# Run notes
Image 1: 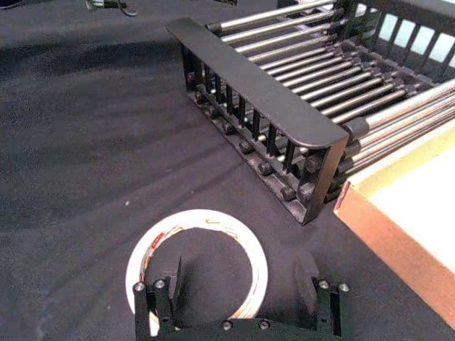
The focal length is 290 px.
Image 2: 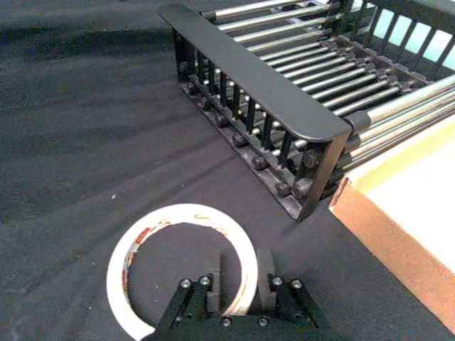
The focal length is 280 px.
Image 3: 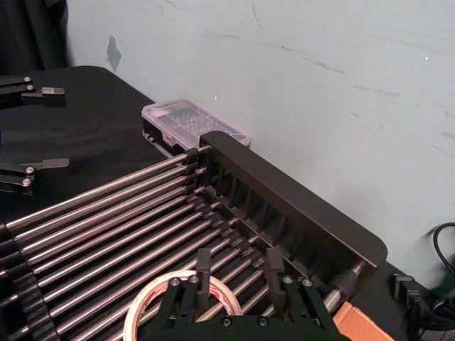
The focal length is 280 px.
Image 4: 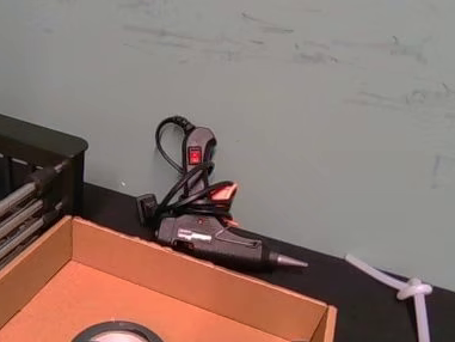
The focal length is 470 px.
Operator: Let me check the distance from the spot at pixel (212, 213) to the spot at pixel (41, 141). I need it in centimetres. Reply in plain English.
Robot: Approximately 14.2cm.
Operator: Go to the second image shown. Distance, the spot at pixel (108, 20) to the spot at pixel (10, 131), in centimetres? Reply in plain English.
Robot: Just about 28.6cm.
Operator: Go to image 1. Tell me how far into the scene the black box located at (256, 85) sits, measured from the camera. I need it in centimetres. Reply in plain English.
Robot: Its depth is about 19.5cm.
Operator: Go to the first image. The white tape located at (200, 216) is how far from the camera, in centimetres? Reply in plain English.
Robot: Depth: 21.9cm.
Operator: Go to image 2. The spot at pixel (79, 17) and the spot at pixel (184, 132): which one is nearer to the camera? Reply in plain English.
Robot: The spot at pixel (184, 132) is nearer.
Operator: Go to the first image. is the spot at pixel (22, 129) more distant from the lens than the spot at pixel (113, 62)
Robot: nope
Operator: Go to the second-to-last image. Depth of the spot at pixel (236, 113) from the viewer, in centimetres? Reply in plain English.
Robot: I'd say 41.4cm.
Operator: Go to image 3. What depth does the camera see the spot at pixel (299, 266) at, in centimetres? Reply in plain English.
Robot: That's 27.6cm.
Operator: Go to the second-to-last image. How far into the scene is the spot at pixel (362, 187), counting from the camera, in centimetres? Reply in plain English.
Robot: Looks like 30.6cm.
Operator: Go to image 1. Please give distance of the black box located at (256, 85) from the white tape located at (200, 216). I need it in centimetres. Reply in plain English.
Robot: Just about 10.5cm.
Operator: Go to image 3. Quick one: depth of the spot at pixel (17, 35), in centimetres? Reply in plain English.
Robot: Somewhere near 72.2cm.
